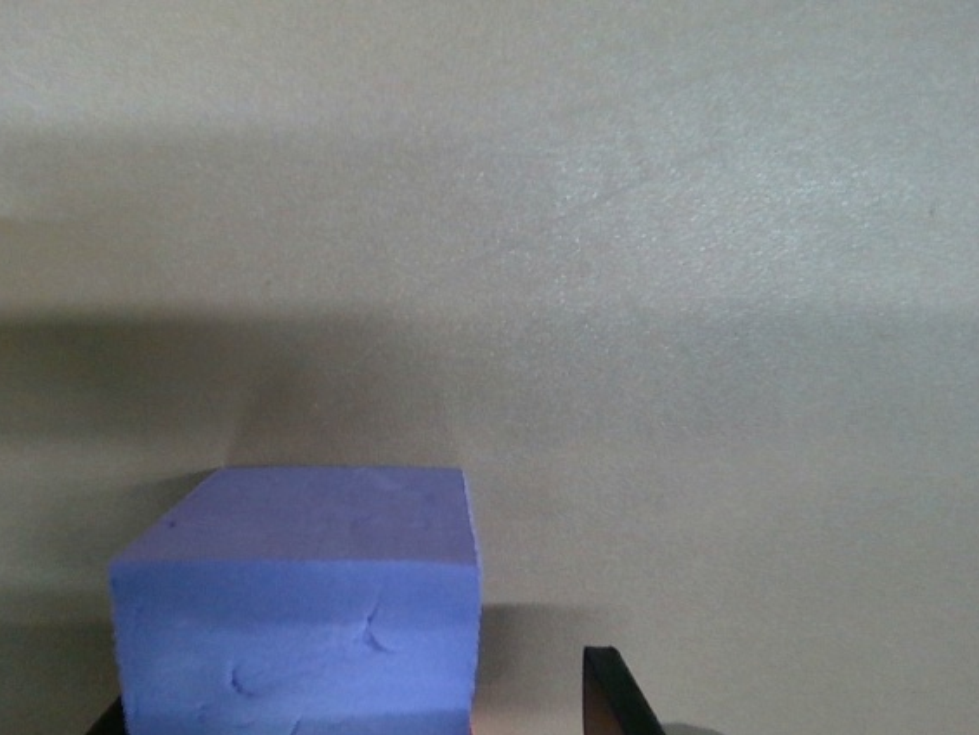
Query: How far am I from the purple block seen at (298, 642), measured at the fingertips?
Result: 6.5 centimeters
